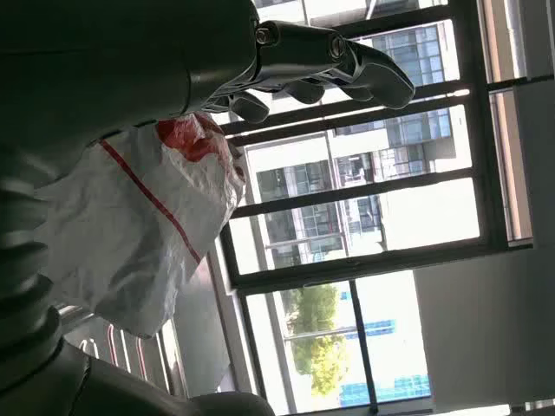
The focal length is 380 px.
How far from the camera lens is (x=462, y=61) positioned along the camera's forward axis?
9.576 ft

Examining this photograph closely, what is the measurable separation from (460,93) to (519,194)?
3.128 ft

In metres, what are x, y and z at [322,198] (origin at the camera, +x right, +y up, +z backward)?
(0.402, 0.080, -3.306)

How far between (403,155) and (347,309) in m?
1.446

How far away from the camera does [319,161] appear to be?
3.301 meters

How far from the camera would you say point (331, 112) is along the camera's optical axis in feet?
10.543

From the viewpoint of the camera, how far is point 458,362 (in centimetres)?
295.1

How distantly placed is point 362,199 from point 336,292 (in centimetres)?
86.3

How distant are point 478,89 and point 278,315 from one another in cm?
260.3

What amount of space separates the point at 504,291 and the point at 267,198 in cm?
213.4

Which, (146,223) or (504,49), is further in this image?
(504,49)

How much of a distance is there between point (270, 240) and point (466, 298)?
68.95 inches

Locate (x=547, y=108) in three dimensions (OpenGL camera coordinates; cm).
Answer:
(205.3, 75.6, -266.7)

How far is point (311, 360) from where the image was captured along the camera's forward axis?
342.8 cm

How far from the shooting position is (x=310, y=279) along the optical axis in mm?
3366

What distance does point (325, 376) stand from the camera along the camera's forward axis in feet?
11.155

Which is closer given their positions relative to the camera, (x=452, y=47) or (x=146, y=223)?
(x=146, y=223)

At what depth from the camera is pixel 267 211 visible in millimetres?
3442

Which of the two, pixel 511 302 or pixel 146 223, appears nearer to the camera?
pixel 146 223

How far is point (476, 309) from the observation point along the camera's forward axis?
289.9 cm

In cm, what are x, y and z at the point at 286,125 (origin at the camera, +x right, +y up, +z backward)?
(8.7, 73.1, -331.7)
